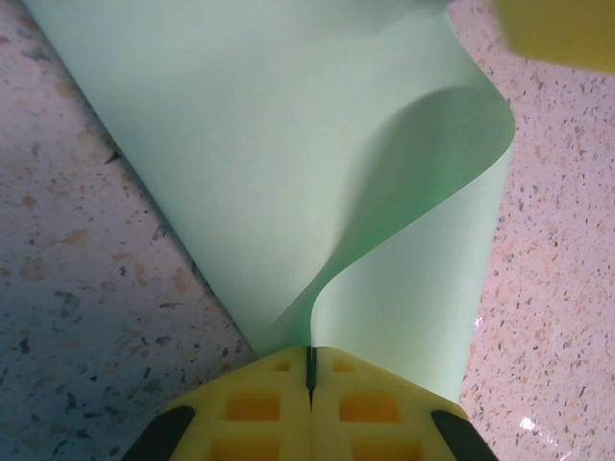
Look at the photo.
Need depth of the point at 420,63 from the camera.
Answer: 10.2 centimetres.
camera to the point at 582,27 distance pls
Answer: 6.4 centimetres.
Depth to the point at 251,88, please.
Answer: 8.2 centimetres.
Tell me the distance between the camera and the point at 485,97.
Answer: 11.3 centimetres.
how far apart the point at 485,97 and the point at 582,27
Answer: 5.0 centimetres.
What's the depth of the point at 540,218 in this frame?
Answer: 13.7 centimetres.
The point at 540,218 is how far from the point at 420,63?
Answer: 7.7 centimetres.
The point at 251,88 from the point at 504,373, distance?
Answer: 13.0 centimetres.
